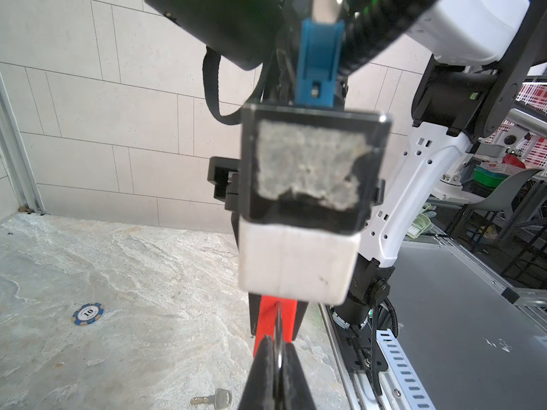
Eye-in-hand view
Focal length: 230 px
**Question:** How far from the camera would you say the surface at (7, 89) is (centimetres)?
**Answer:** ~50.7 centimetres

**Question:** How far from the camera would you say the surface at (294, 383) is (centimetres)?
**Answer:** ~6.4 centimetres

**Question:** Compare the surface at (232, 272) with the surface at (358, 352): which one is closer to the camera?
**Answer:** the surface at (358, 352)

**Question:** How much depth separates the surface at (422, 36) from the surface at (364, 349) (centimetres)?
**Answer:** ~16.8 centimetres

